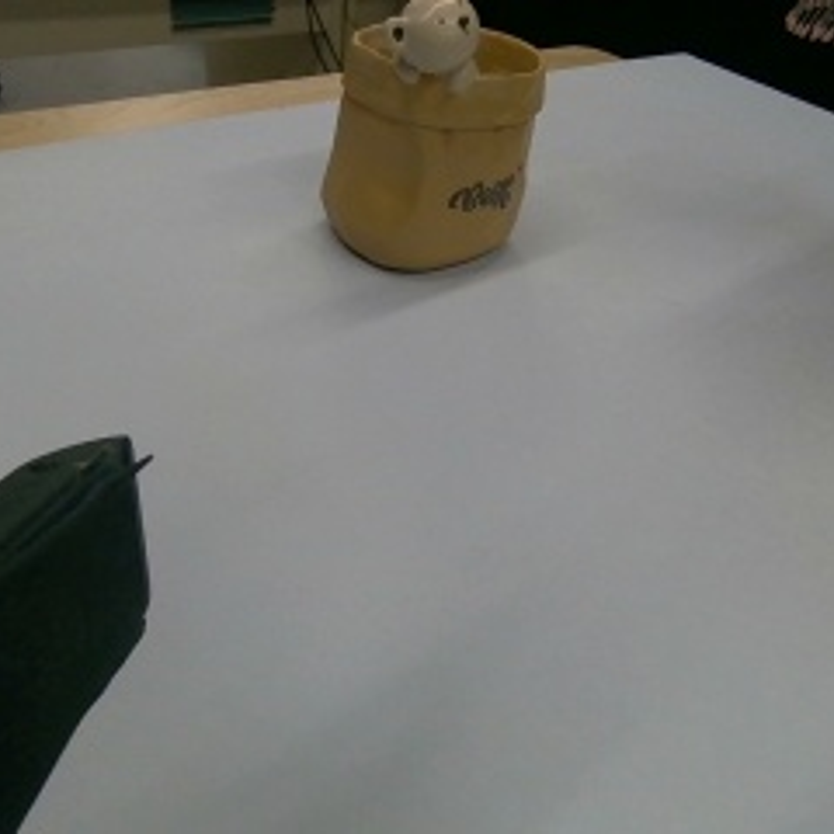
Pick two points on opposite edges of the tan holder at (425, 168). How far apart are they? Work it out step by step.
Real span: about 7.5 cm
Opposite edges: (337, 130), (525, 165)
Span in the image = sqrt((525 - 337)^2 + (165 - 130)^2) = 191 px
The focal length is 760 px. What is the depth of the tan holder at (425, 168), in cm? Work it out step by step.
Distance = focal length * real span / span in the image = 760 * 7.5 / 191 = 29.8 cm
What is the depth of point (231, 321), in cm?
26.9
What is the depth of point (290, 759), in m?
0.156
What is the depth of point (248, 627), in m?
0.177
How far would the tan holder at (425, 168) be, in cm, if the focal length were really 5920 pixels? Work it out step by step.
Distance = focal length * real span / span in the image = 5920 * 7.5 / 191 = 232.5 cm
